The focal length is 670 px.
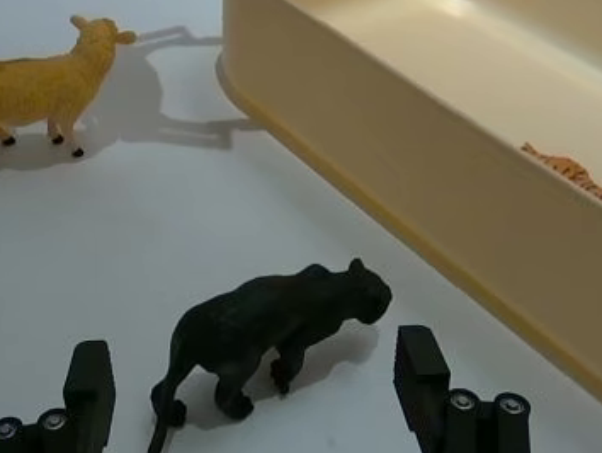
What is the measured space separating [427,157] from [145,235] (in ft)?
0.424

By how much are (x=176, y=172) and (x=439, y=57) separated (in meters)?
0.217

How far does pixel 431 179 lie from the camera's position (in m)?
0.293

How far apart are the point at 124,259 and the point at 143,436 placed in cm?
8.4

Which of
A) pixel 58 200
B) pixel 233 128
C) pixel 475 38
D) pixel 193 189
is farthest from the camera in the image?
pixel 475 38

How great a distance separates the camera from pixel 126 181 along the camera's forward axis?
324 millimetres

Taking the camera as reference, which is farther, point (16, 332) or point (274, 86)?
point (274, 86)

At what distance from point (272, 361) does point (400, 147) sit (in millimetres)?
110

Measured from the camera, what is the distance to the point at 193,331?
0.699 ft

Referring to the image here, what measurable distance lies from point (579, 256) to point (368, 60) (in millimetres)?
113

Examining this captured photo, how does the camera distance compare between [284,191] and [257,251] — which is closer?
[257,251]

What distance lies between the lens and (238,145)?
1.175 feet

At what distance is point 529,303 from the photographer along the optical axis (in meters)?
0.287

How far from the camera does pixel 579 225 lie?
24.7 centimetres

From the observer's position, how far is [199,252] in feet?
0.985

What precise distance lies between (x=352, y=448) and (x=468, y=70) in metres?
0.290

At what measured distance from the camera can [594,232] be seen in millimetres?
243

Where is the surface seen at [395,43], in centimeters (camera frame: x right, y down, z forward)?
(6.4, -12.6, 46.3)

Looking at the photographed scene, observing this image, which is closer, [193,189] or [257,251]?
[257,251]

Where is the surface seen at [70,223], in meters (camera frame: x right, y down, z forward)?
(-0.105, -0.001, 0.297)

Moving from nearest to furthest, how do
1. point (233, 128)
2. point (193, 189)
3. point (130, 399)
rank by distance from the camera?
point (130, 399) → point (193, 189) → point (233, 128)

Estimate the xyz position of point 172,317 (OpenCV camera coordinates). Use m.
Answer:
(-0.053, 0.037, 0.273)

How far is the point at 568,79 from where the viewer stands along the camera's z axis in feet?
1.501
